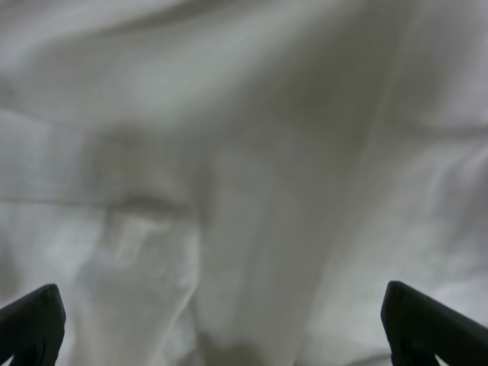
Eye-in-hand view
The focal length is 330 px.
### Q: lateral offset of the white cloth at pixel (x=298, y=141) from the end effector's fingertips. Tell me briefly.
0.036 m to the right, roughly.

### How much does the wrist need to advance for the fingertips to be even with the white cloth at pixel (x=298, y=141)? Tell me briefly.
About 0.084 m, forward only.

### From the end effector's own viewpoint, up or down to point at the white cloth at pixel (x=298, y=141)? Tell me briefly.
Move up in the image.

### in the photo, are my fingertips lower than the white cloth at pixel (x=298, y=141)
Yes.

